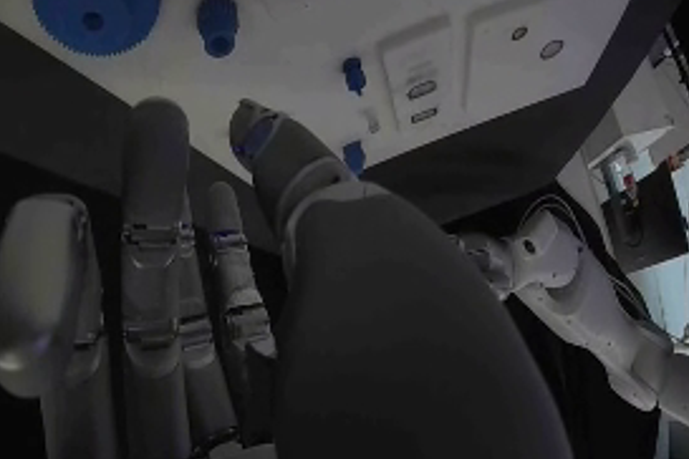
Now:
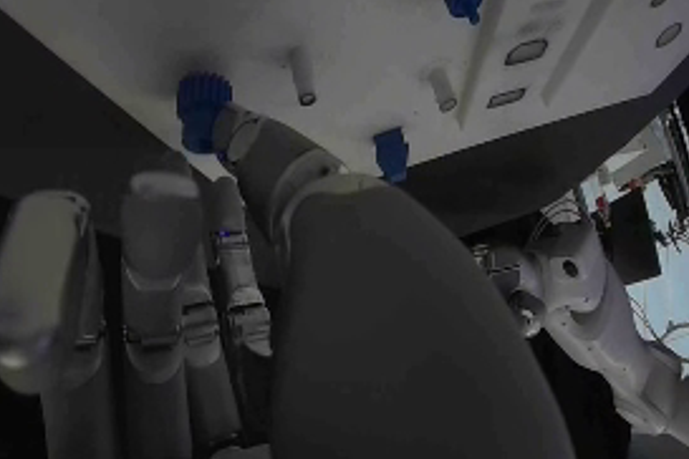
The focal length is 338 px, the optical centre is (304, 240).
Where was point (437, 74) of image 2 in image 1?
[368, 110]
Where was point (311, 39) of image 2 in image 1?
[286, 109]
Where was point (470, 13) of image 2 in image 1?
[358, 88]
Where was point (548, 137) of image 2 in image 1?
[497, 131]
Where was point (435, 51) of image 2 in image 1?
[360, 101]
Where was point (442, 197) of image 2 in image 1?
[423, 183]
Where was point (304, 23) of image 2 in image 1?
[280, 104]
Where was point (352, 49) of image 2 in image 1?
[309, 109]
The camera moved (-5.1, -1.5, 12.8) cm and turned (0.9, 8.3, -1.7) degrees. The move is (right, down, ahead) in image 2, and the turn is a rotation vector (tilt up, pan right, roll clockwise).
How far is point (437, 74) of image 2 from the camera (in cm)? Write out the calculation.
Match in image 1: (368, 110)
Lens distortion: too large to triangulate
Estimated depth ≈ 15.5 cm
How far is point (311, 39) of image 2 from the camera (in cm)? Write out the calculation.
Match in image 1: (286, 109)
Lens distortion: too large to triangulate
Estimated depth ≈ 12.3 cm
